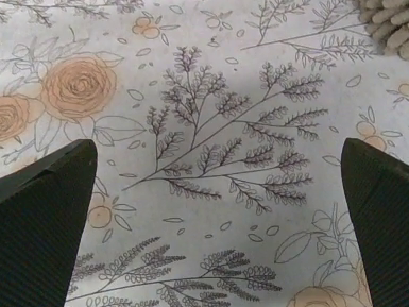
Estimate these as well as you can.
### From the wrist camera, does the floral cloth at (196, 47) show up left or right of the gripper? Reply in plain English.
Should be left.

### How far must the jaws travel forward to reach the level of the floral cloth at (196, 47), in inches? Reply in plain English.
3.2 in forward.

